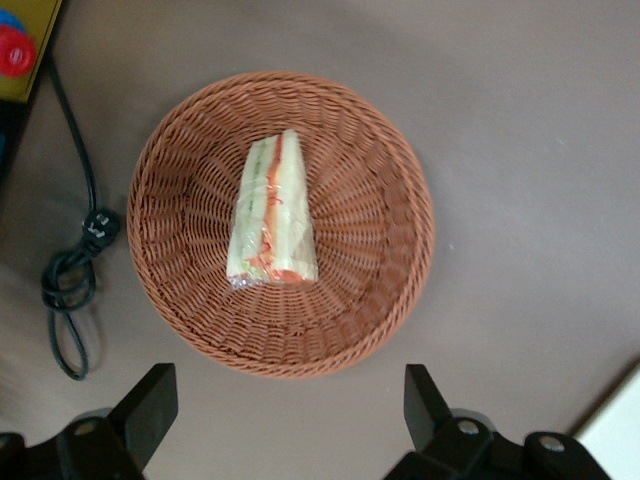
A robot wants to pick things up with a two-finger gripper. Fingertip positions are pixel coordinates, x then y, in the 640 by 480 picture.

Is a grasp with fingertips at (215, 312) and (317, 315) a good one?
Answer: No

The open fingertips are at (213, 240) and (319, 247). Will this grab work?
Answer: Yes

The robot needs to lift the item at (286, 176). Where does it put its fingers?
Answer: [[212, 235], [317, 226]]

